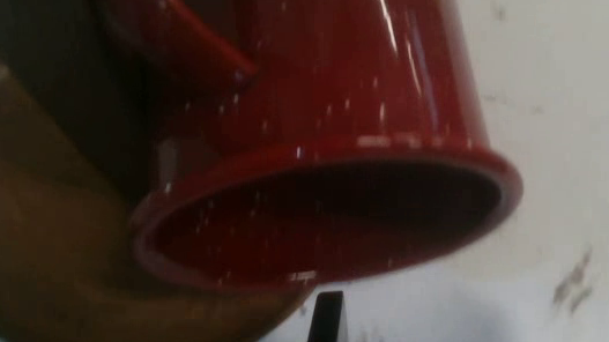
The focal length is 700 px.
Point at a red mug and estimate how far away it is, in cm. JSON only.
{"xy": [321, 154], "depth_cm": 13.5}
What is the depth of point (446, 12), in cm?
17.2
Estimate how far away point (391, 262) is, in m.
0.217
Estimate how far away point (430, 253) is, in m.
0.211
